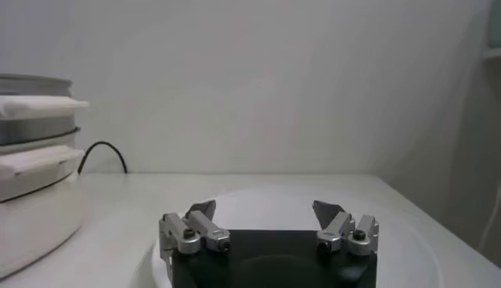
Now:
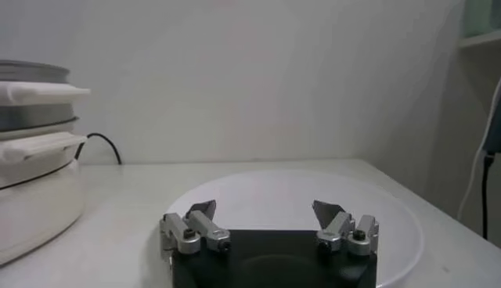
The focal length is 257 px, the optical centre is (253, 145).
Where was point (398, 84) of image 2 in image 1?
[414, 97]
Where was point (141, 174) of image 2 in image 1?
[145, 185]
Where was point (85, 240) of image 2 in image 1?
[79, 257]
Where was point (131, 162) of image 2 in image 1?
[136, 171]
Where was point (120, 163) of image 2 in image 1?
[126, 172]
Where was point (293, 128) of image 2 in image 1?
[301, 141]
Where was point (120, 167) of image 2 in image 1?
[125, 176]
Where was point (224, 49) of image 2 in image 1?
[232, 59]
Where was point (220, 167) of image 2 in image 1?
[225, 179]
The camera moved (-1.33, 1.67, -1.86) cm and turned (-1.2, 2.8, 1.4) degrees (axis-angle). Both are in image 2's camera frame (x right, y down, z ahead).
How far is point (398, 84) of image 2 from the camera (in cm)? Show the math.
Same point in image 1: (414, 97)
Lens distortion: small
Corrected for the turn = (414, 97) rotated by (1.2, -2.8, -1.4) degrees = (396, 89)
Shift in y = 89 - 84 = 5 px, too small to triangulate
Depth by eye ≈ 62.2 cm
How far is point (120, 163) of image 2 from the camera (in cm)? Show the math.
Same point in image 1: (126, 172)
Lens distortion: small
Corrected for the turn = (126, 172) rotated by (1.2, -2.8, -1.4) degrees = (111, 171)
Shift in x = 111 - 120 = -9 px, too small to triangulate
Depth by eye ≈ 67.5 cm
